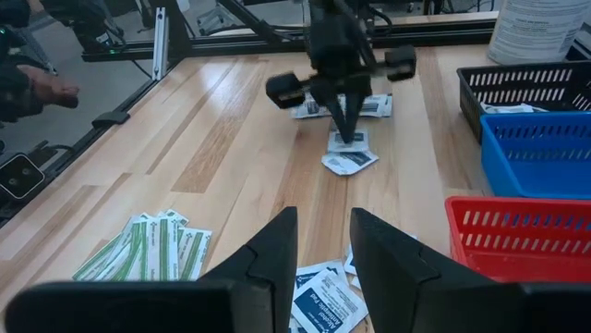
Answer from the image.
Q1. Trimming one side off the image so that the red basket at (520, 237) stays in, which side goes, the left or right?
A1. left

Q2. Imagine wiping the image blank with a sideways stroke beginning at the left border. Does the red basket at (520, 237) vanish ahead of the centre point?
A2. no

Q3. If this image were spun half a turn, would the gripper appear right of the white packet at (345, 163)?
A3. yes

